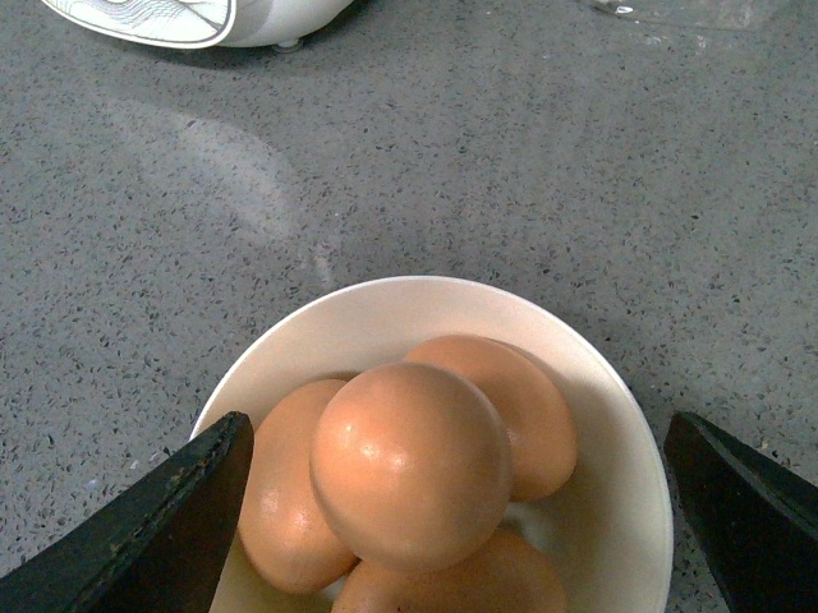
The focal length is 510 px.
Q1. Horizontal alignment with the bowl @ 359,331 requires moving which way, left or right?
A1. Hmm, left.

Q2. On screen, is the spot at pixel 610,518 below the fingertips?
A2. Yes.

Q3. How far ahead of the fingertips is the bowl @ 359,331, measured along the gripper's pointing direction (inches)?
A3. Around 2.1 in forward.

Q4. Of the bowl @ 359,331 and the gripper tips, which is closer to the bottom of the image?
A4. The gripper tips are closer to the bottom edge than the bowl @ 359,331.

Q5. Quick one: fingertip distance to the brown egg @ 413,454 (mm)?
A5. That's about 14 mm.

